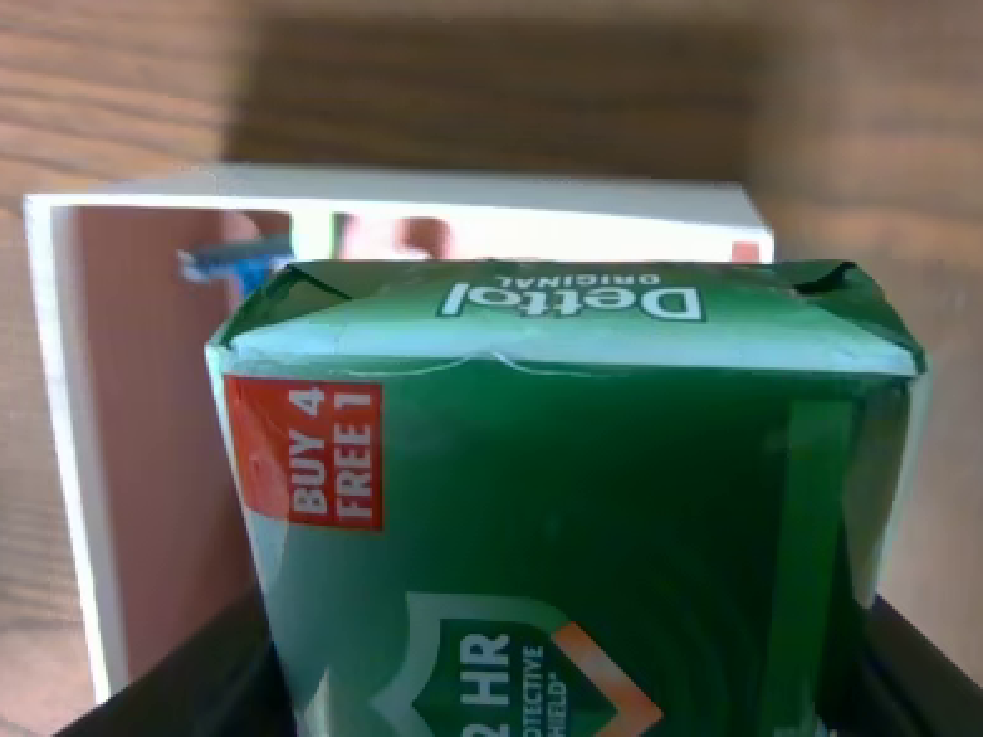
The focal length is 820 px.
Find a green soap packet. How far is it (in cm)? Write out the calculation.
Pixel: (566, 456)
Edge pixels: (247, 511), (891, 511)
Span in the image = 891 - 247 = 644 px
True span ≈ 5.0 cm
Distance from the camera = focal length · true span / span in the image = 820 · 5.0 / 644 = 6.4 cm
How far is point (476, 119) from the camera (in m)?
0.283
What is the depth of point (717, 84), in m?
0.270
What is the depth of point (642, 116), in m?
0.276
